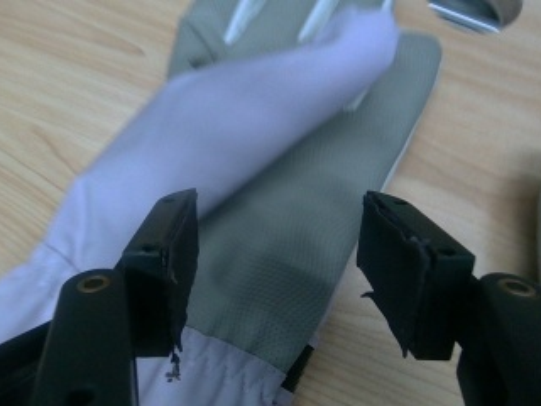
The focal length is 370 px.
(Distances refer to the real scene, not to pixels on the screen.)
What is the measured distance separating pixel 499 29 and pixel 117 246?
0.690 feet

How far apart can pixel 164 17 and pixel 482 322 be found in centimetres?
19.0

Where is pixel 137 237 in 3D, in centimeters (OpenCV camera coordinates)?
(-2.6, 0.7, 7.1)

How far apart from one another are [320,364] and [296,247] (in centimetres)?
6.0

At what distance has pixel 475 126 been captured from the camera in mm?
176

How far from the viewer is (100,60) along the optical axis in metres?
0.175

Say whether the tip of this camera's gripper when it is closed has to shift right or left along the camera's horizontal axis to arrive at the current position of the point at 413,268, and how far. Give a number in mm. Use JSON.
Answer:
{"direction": "right", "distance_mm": 27}

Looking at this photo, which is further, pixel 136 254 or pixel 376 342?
pixel 376 342

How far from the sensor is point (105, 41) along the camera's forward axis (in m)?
0.178

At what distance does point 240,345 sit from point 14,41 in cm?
18.7

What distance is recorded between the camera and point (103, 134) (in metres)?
0.163

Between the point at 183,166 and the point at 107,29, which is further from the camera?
the point at 107,29

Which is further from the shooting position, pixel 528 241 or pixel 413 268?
pixel 528 241

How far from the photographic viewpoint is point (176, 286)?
0.071 m

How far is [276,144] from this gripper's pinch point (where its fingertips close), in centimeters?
2.6

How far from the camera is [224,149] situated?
0.384 feet

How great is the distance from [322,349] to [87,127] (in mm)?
140

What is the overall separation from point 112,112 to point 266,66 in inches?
3.53

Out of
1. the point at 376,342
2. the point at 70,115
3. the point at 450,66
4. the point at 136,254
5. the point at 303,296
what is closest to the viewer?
the point at 136,254

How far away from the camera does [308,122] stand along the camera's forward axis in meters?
0.122

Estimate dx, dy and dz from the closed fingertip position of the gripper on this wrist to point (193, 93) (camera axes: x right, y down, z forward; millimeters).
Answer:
(-24, -40, 0)

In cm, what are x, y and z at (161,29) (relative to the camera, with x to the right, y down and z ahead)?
(-5.5, -8.8, 18.2)

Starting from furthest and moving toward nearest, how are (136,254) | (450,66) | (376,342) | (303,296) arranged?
(450,66), (376,342), (303,296), (136,254)

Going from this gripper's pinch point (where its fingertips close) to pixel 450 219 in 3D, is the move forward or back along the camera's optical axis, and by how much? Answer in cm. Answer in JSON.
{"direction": "forward", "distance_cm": 4.9}

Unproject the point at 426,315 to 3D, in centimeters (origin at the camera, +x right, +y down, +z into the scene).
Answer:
(2.9, 2.1, 7.0)

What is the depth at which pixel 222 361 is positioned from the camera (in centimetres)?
9.4

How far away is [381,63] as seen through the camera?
10.7 cm
